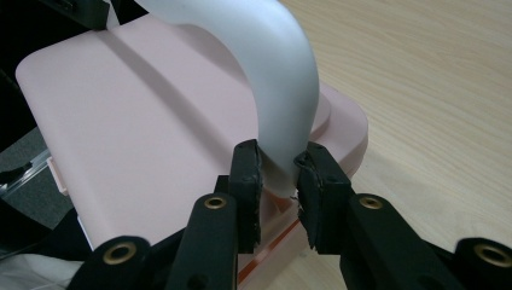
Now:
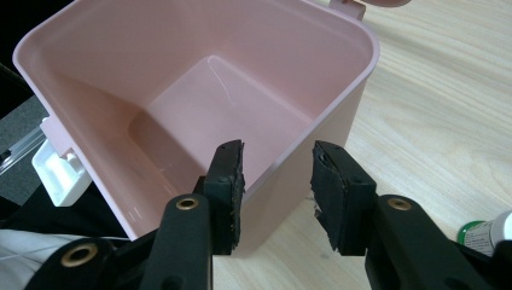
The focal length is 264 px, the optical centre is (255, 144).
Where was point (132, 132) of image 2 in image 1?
hidden
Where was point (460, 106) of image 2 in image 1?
[449, 168]
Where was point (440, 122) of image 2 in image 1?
[430, 182]
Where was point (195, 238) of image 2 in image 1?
on the gripper
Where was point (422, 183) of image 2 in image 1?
hidden
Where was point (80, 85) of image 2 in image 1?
hidden
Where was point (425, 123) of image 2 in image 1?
[416, 183]
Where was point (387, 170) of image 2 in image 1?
hidden
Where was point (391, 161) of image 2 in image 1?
hidden
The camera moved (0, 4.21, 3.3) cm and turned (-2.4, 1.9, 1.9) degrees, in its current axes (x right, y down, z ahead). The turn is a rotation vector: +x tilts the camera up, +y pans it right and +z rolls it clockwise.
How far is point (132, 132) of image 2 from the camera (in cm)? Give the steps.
Match in image 1: hidden, so can't triangulate
Depth ≈ 29.3 cm
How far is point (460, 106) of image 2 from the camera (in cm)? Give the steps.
Match in image 1: (449, 168)
Lens distortion: small
With the camera's turn undone = (449, 168) rotated by (2.4, -1.9, -1.9) degrees = (436, 150)
Shift in y = 150 − 106 = 44 px
Pixels from centre = 150 − 144 = 6 px
Depth = (focal length × move down − pixels from centre × move ahead) ÷ shift = (264 × 4.21 − 6 × 3.3) ÷ 44 = (1111.44 − 19.8) ÷ 44 = 1091.64 ÷ 44 = 24.8 cm
